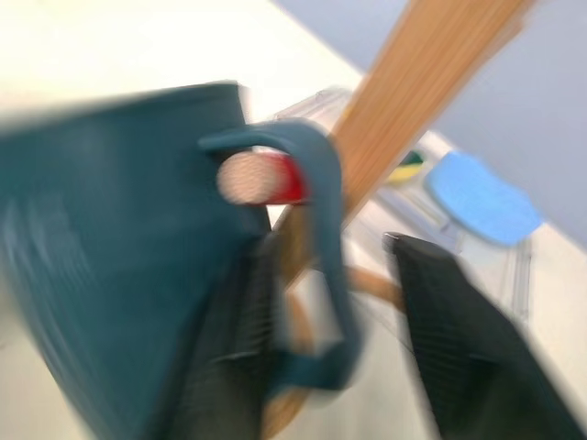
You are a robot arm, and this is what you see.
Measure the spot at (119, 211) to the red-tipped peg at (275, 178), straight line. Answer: 4 centimeters
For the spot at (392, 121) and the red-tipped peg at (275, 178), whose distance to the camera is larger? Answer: the spot at (392, 121)
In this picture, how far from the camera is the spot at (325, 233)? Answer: 8 centimeters
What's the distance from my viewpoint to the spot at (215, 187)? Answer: 9 centimeters
